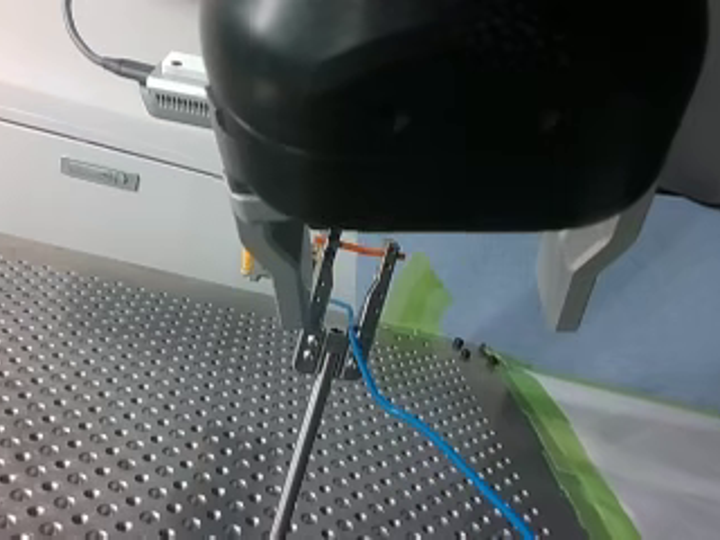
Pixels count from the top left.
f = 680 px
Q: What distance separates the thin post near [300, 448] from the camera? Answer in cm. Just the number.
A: 30.4
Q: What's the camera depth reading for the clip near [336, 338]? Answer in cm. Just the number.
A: 29.1
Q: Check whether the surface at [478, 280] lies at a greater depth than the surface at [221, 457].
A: Yes
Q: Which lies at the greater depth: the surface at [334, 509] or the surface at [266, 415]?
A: surface at [266, 415]
